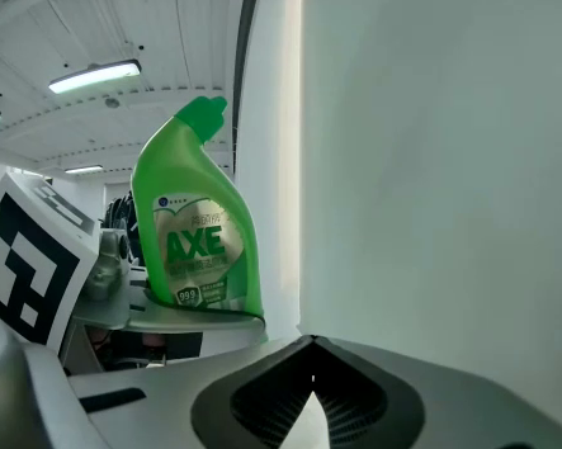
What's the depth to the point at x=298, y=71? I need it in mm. 588 mm
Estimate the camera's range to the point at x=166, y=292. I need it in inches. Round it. 5 in
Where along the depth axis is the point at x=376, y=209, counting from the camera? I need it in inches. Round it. 9 in
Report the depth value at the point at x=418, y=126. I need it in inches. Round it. 6 in
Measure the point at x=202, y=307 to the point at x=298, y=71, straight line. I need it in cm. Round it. 76 cm
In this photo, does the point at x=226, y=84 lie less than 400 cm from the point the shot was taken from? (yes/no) yes
